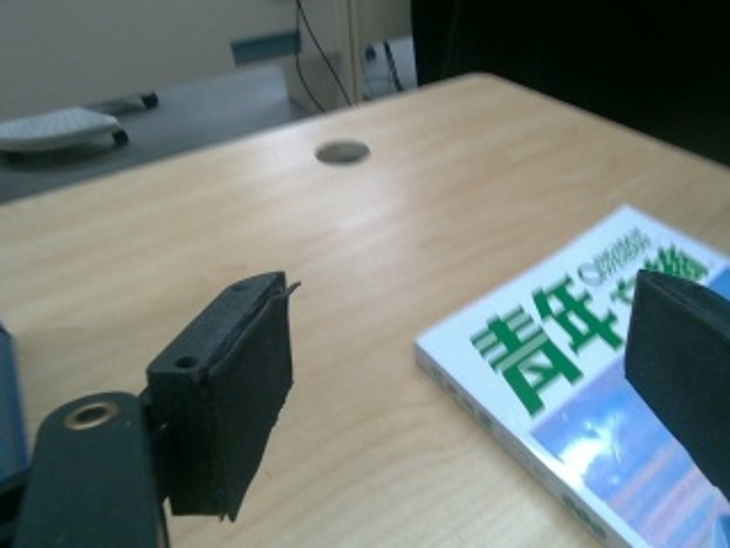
I'd like the distance from the camera to pixel (x=293, y=517). Use centimetres.
Answer: Around 20.7 cm.
Depth-wise, which is further back, pixel (x=566, y=334) or pixel (x=128, y=222)?
Answer: Pixel (x=128, y=222) is farther.
Check which of pixel (x=612, y=389) and pixel (x=534, y=117) is farther from the camera.
Answer: Pixel (x=534, y=117) is more distant.
Relative to the camera, is pixel (x=505, y=375) nearer than pixel (x=302, y=293)? Return a boolean.
Answer: true
Pixel (x=612, y=389) from pixel (x=505, y=375), distance? Use centimetres.
Answer: It comes to 5.0 cm.
How far from pixel (x=302, y=293) is pixel (x=128, y=222)? Use centimetres.
Answer: ~16.4 cm
Estimate how far pixel (x=566, y=334) lies from pixel (x=534, y=117) in the physical scene. Use centimetres.
Answer: Looks like 32.3 cm.
